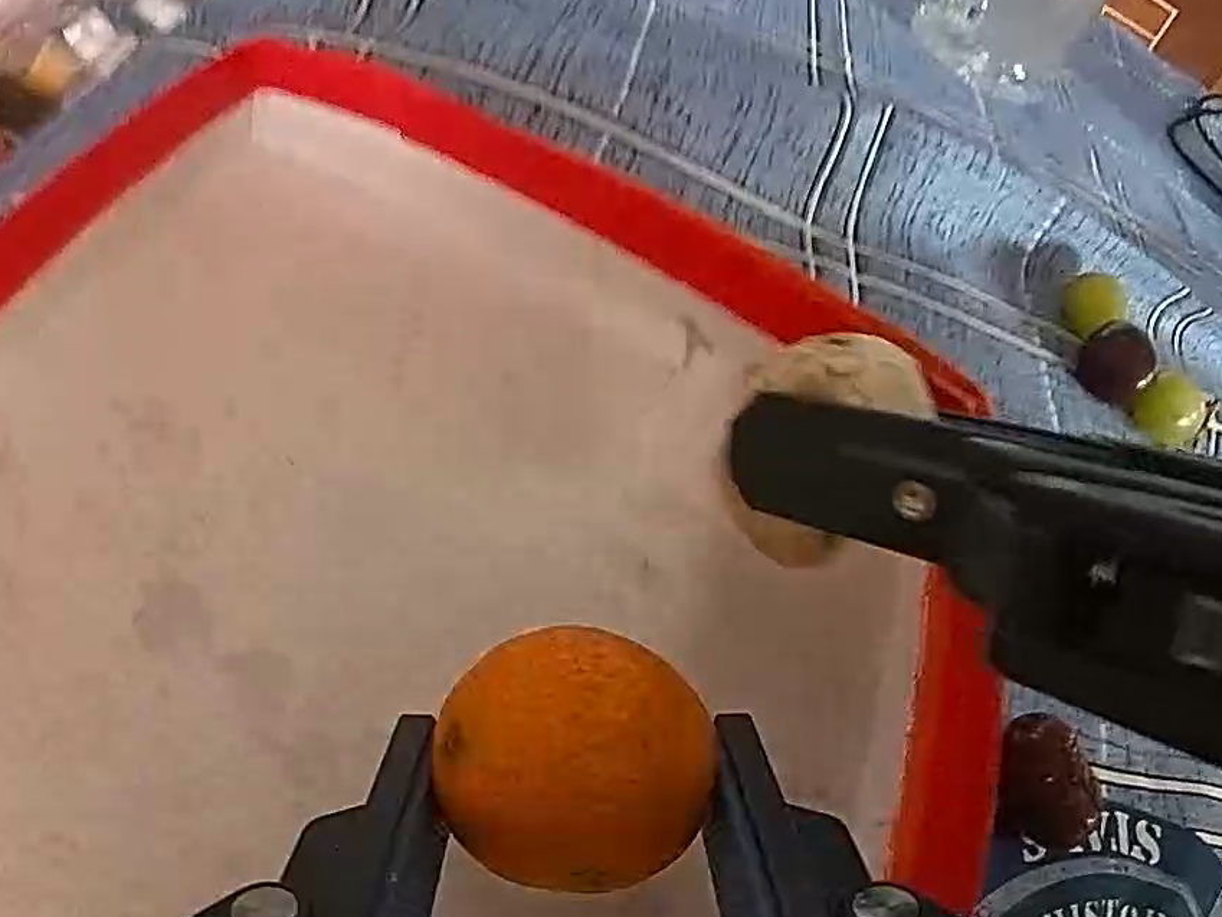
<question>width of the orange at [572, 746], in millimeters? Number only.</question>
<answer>33</answer>
